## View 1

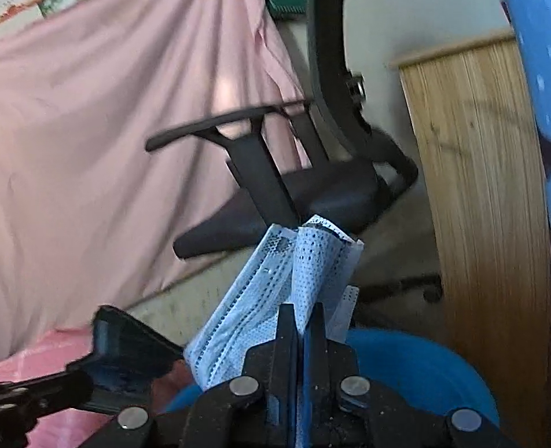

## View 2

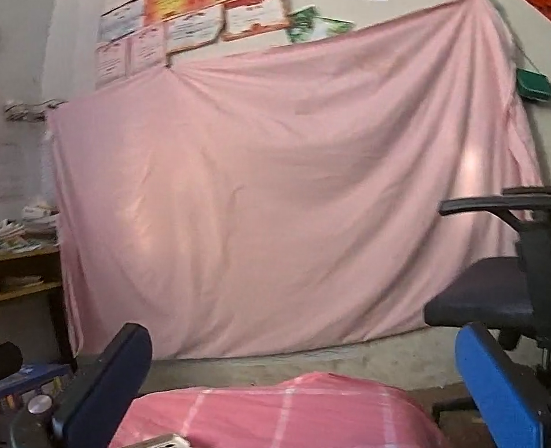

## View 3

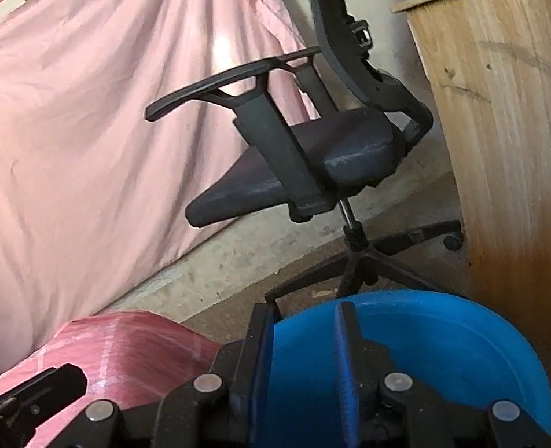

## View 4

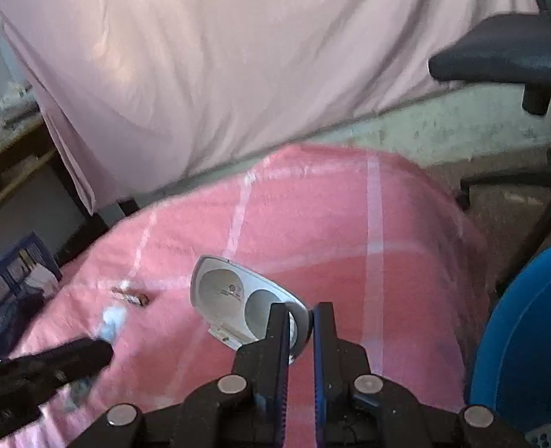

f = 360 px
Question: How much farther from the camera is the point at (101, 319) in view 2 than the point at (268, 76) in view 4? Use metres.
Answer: 0.252

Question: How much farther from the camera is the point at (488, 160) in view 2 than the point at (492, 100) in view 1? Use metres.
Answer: 0.597

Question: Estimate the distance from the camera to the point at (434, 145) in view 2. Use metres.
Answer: 1.071

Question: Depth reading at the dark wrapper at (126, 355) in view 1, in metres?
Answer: 0.171

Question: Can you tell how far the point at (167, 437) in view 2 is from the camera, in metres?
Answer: 0.305

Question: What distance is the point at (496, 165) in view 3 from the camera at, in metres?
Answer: 0.494

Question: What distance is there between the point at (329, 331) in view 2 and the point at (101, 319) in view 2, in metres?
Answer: 0.909

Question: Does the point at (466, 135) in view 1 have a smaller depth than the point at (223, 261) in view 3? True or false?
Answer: true

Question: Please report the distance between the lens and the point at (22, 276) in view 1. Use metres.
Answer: 1.020

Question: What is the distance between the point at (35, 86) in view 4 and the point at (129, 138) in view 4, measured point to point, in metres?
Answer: 0.486

